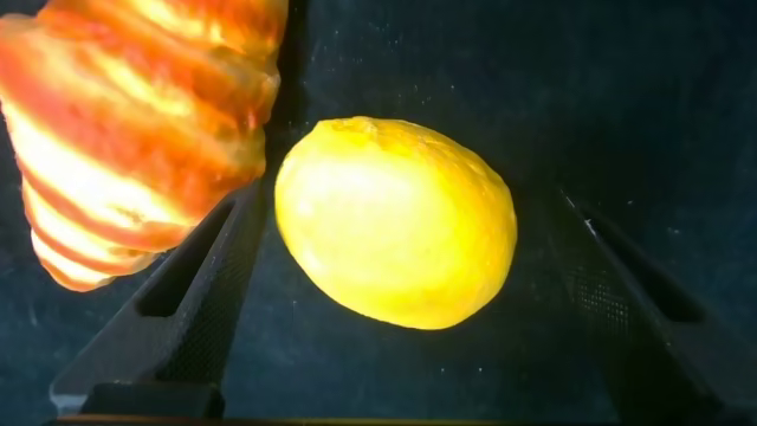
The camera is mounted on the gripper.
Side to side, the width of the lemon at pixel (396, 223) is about 74 millimetres.
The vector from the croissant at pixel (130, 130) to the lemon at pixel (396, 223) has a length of 76 millimetres.
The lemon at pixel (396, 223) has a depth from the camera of 103 millimetres.
